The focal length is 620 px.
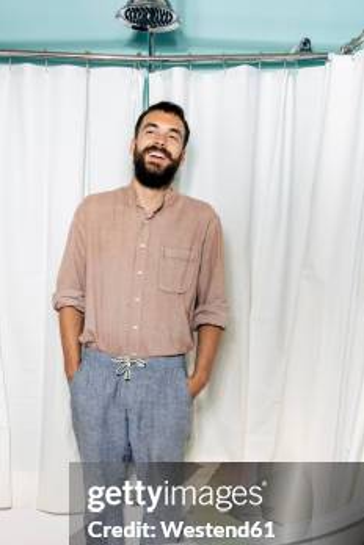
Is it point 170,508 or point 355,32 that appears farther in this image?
point 355,32

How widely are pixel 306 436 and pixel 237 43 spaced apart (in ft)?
4.41

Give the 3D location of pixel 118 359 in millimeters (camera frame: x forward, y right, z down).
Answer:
(1825, -189, 259)

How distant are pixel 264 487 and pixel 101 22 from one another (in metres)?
1.69

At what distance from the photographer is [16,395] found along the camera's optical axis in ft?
6.89

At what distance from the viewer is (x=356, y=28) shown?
7.34 feet

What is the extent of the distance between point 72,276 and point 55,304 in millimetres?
102

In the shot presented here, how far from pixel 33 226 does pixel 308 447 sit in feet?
3.85

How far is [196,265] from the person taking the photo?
6.37ft

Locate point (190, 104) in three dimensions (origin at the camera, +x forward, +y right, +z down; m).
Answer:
(2.09, 0.02, -0.54)

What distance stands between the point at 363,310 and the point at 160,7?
3.21ft

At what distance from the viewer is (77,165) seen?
205cm

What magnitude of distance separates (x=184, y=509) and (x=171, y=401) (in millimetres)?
375

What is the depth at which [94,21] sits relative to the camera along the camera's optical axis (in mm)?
2171

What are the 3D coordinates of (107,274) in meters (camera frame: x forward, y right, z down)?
(1.89, -0.23, 0.01)

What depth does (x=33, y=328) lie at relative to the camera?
6.84ft

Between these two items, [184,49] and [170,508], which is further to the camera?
[184,49]

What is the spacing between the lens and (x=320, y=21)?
224 centimetres

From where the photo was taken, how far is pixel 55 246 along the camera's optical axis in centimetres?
207

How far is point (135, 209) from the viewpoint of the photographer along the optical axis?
6.37ft
